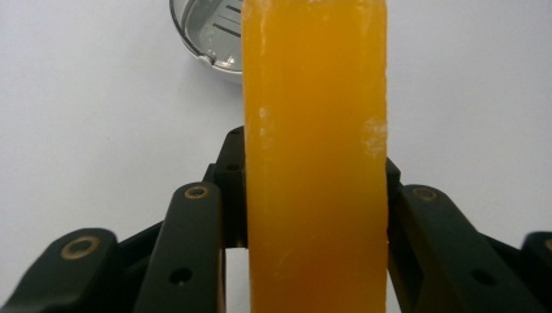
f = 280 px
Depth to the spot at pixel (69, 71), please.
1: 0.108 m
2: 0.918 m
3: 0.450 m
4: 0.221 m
4
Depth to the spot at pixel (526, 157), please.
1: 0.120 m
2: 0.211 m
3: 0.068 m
2
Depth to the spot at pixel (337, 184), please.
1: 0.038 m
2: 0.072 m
2
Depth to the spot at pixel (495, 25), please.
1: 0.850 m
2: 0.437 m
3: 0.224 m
3
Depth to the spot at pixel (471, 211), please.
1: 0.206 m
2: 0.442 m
1
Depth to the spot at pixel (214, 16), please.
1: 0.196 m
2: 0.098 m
1
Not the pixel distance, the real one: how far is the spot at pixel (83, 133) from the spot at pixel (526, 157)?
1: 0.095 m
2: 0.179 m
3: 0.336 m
3
